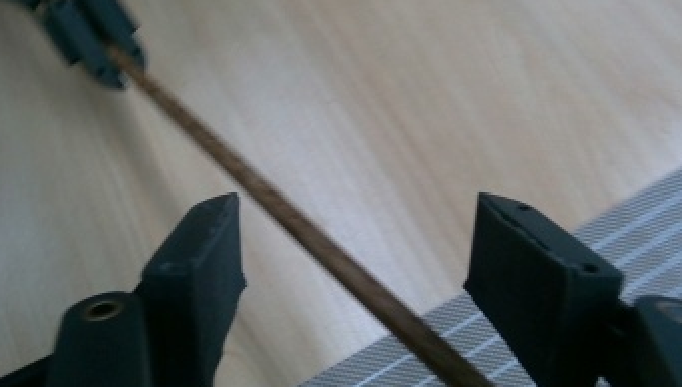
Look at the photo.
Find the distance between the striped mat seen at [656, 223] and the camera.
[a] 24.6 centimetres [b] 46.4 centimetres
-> a
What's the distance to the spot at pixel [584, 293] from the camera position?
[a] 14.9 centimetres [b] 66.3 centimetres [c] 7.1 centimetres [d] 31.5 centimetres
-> c
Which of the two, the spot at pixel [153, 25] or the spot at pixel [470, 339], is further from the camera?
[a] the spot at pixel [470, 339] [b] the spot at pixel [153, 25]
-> b
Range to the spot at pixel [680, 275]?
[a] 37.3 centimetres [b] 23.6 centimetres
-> b
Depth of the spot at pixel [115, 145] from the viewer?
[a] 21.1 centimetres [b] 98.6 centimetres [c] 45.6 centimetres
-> a
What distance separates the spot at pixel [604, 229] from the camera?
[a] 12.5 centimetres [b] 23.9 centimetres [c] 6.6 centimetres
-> b
